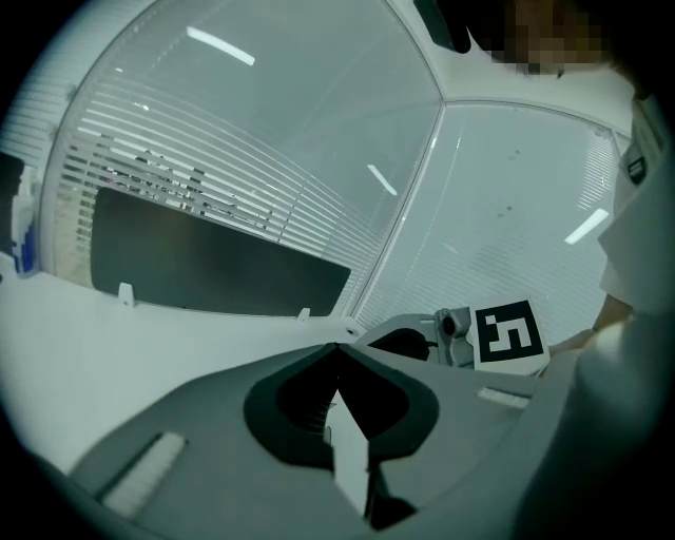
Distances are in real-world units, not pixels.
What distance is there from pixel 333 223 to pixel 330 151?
249mm

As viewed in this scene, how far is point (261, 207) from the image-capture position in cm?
39.3

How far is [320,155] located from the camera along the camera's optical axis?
1.430 ft

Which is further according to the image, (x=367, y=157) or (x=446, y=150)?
(x=446, y=150)

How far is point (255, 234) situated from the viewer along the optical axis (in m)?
0.40

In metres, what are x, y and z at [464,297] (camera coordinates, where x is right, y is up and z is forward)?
(0.514, -0.117, 0.551)

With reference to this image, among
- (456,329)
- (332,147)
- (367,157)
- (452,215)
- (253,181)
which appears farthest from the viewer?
(452,215)

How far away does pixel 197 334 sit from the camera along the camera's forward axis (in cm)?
30.3

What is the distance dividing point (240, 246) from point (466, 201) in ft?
3.02

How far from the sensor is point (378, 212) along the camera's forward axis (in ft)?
2.33

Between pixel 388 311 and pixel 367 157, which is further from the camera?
pixel 388 311

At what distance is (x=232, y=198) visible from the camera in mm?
337

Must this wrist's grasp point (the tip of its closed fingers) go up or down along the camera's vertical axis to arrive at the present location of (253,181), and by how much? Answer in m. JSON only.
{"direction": "up", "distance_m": 0.281}

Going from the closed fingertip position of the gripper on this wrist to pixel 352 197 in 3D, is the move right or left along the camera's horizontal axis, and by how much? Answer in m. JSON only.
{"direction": "right", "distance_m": 0.045}

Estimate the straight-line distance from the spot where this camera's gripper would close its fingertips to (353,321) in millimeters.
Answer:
765

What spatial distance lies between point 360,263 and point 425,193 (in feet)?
1.70

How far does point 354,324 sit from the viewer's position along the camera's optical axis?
2.639ft

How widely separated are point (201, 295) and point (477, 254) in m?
0.97

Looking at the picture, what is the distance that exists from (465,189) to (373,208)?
1.568 feet

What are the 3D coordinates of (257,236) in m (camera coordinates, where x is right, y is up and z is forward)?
(-0.223, 0.090, 0.405)

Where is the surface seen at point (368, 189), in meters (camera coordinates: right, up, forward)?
(0.123, 0.336, 0.620)

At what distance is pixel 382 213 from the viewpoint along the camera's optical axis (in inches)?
28.82

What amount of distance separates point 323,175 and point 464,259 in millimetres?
653

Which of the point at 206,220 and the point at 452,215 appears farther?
the point at 452,215

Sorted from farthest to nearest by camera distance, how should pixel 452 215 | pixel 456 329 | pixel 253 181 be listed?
pixel 452 215 > pixel 253 181 > pixel 456 329

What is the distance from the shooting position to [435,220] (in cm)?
69.0

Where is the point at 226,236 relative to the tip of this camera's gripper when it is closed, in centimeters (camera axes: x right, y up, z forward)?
(-29.2, 13.6, 23.8)
